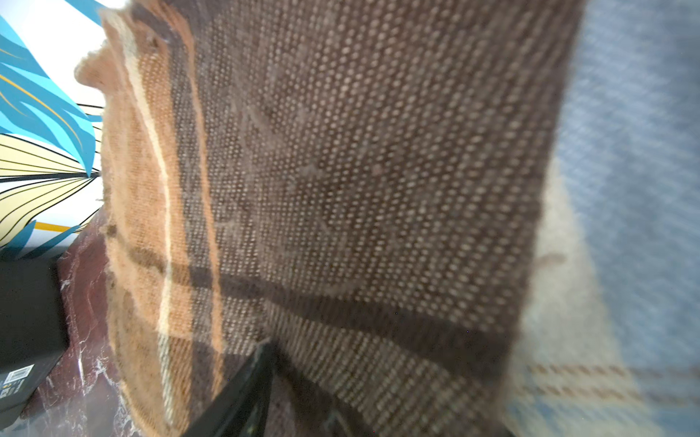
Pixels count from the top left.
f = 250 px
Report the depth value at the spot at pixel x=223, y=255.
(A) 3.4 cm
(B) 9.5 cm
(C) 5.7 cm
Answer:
(B)
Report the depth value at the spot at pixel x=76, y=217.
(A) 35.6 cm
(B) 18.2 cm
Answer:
(A)
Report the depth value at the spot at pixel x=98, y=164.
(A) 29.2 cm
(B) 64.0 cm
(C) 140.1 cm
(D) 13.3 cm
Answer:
(A)
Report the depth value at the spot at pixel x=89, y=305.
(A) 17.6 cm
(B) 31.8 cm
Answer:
(B)
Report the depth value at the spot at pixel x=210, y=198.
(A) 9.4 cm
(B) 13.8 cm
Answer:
(A)
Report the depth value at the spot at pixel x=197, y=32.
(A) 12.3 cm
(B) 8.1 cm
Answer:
(B)
